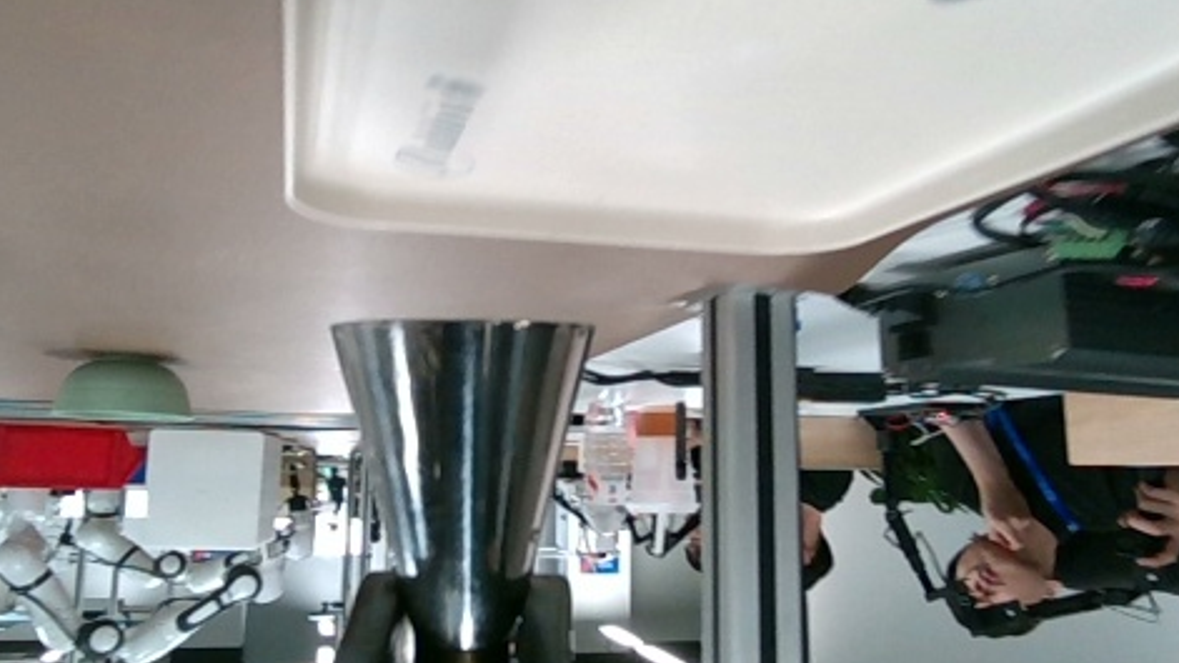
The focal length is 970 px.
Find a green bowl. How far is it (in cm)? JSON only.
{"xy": [128, 389], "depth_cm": 93.3}
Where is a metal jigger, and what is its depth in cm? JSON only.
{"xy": [461, 401], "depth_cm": 13.0}
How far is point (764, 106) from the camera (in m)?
0.279
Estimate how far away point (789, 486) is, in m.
0.504
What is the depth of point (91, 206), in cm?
40.5
